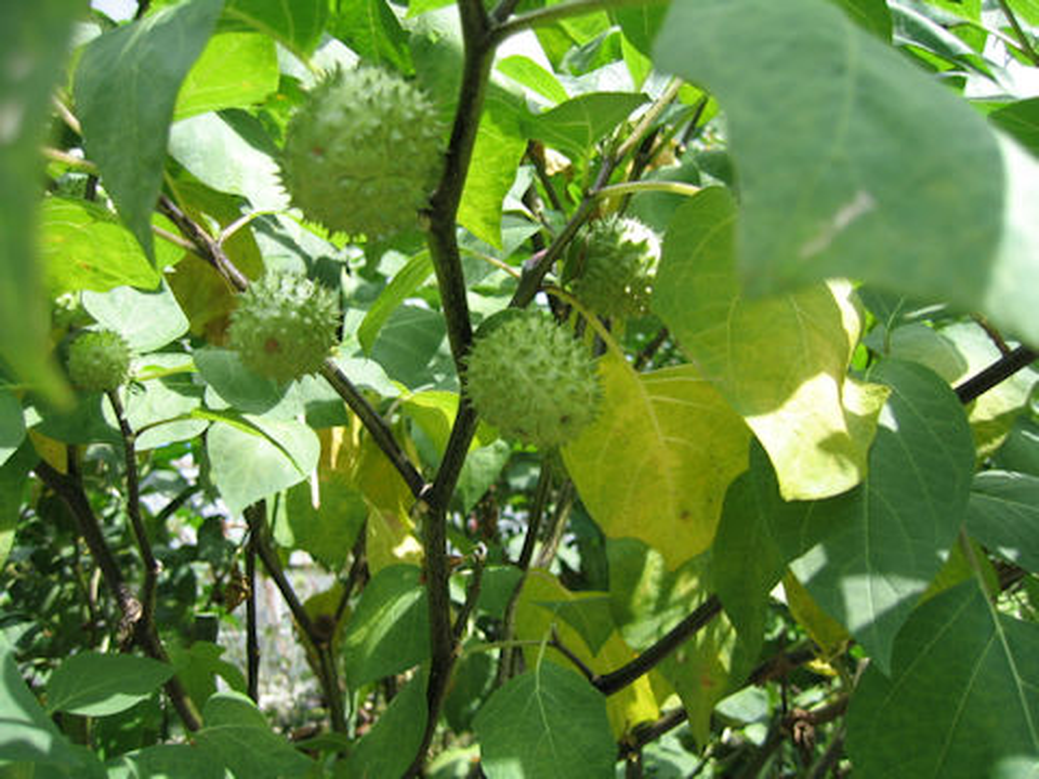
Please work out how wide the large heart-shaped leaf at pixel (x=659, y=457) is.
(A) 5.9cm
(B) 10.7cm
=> A
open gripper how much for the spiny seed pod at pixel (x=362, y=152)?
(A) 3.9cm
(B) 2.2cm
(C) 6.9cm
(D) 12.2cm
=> A
